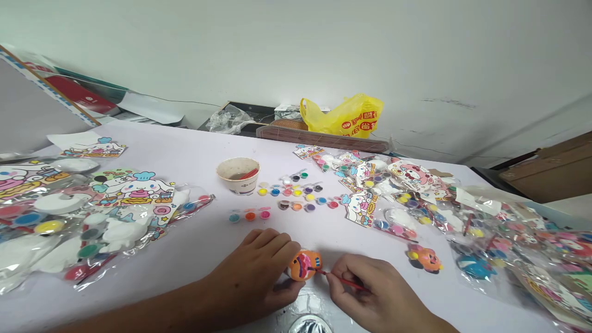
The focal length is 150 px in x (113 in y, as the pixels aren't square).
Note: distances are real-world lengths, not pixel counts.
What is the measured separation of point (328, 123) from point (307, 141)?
5.78 inches

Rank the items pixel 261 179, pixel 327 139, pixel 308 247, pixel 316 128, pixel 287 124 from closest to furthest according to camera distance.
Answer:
pixel 308 247 → pixel 261 179 → pixel 327 139 → pixel 316 128 → pixel 287 124

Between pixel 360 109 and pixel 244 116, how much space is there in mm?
506

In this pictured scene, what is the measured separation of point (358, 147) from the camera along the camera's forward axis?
19.04 inches

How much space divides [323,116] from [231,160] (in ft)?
1.426

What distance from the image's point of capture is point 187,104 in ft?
3.159

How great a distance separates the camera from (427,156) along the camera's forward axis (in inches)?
47.98

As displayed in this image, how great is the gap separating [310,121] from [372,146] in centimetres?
26.0

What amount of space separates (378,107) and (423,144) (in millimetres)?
903

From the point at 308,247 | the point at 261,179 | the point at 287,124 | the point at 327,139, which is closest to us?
the point at 308,247

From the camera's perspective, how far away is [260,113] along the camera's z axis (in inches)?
33.80

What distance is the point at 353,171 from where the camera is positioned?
374mm

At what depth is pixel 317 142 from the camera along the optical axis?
1.538ft

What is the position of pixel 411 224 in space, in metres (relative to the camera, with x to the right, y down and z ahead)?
(0.244, 0.160, 0.295)

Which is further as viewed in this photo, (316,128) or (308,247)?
(316,128)

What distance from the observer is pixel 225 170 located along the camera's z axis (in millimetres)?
276

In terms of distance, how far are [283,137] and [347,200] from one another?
11.75 inches

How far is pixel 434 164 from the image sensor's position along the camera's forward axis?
462 mm

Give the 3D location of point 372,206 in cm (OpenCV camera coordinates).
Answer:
(17.4, 11.9, 31.3)

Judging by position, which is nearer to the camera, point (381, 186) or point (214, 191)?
point (214, 191)

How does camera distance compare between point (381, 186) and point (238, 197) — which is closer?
point (238, 197)

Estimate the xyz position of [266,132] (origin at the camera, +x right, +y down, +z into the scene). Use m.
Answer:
(-0.077, -0.130, 0.437)

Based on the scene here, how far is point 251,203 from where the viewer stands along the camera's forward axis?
0.291 meters
